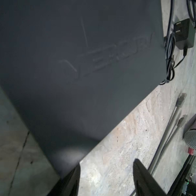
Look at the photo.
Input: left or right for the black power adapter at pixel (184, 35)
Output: right
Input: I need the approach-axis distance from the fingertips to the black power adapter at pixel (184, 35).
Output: 0.162 m
